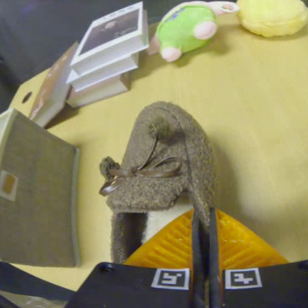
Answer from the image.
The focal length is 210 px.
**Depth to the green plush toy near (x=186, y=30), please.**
about 35 centimeters

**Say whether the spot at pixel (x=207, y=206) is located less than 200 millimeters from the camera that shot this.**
yes

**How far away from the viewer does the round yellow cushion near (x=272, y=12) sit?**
about 29 centimeters

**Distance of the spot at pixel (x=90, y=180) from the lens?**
about 39 centimeters

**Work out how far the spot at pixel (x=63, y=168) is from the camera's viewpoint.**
about 37 centimeters

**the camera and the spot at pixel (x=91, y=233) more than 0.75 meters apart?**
no

